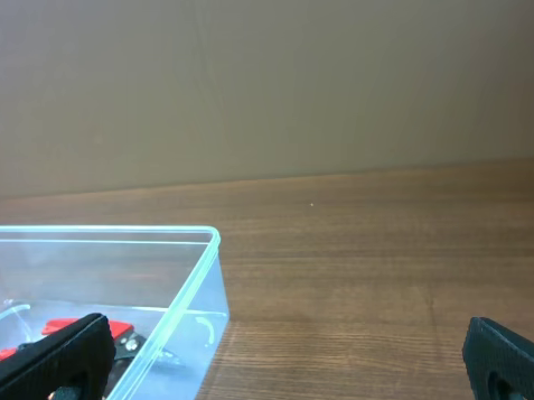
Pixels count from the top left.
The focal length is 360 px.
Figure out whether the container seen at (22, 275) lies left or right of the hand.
left
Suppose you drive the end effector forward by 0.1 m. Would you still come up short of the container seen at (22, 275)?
Yes
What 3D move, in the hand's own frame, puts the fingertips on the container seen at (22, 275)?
0.303 m to the left; 0.174 m down; 0.260 m forward
